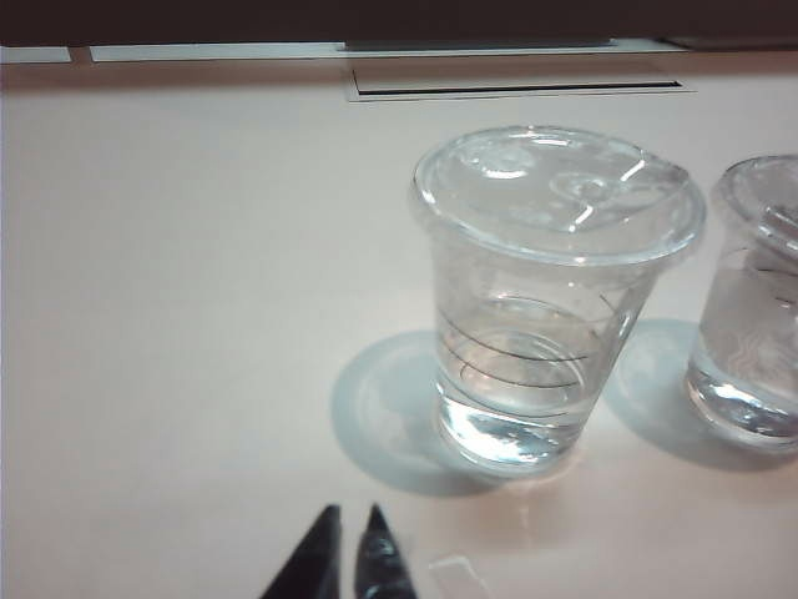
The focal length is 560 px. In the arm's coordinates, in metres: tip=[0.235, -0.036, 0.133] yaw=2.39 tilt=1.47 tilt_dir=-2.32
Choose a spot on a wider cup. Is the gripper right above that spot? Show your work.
Wider cup: pixel (549, 301)
Spot straight below the gripper: below the picture
Offset right in the picture ~ 0.052 m
Offset up in the picture ~ 0.090 m
Picture right, in the arm's axes = (cos(yaw), sin(yaw)) = (cos(2.39), sin(2.39)) = (-0.731, 0.683)
Picture up, in the arm's axes = (-sin(yaw), cos(yaw)) = (-0.683, -0.731)
Move = offset right * picture right + offset up * picture up = 0.052 * (-0.731, 0.683) + 0.090 * (-0.683, -0.731) = (-0.099, -0.030) m
New position = tip + move = (0.235, -0.036) + (-0.099, -0.030) = (0.136, -0.066) m
Distance to move = sqrt((-0.099)**2 + (-0.030)**2) = 0.103 m
Lined up (within 0.02 m)? 0.103 >= 0.02, so no
